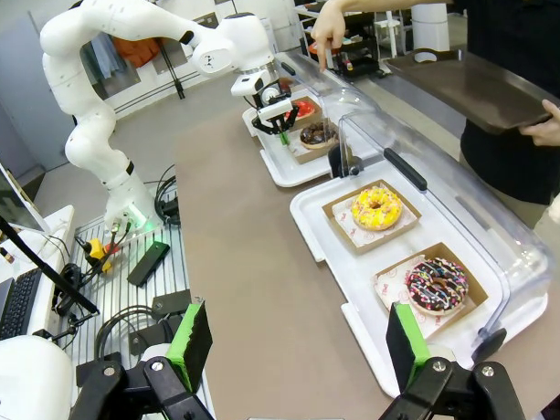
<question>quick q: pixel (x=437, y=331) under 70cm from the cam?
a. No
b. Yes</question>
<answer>b</answer>
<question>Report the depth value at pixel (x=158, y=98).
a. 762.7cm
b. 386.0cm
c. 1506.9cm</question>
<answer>b</answer>
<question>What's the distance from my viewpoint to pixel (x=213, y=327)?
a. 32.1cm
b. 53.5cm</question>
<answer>b</answer>
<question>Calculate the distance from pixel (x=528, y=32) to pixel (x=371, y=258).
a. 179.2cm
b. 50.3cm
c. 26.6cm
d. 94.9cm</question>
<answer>b</answer>
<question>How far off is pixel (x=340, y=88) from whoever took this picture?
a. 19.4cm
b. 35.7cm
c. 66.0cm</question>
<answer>c</answer>
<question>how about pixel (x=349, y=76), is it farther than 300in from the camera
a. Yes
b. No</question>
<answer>b</answer>
